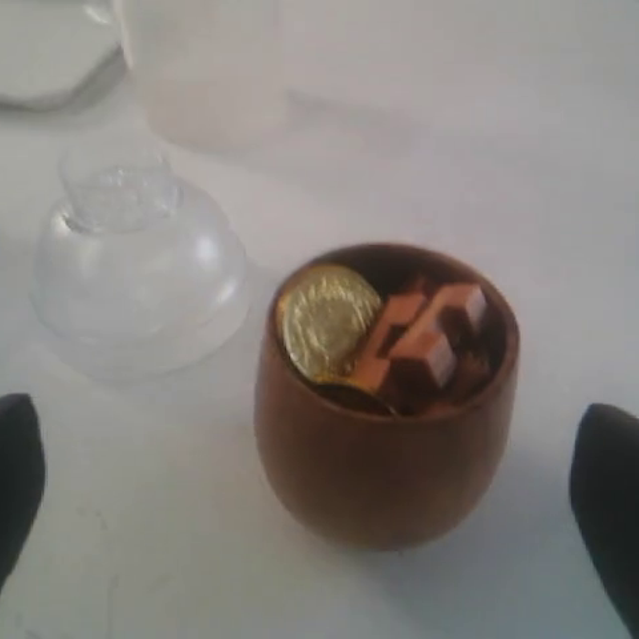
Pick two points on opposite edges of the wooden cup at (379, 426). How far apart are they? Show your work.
Actual size ≈ 8.5 cm
Endpoints: (362, 547), (406, 245)
Size in pixels = √((406 − 362)² + (547 − 245)²) = 305 px
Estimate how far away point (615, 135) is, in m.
0.380
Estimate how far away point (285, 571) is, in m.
0.198
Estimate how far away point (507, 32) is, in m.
0.492
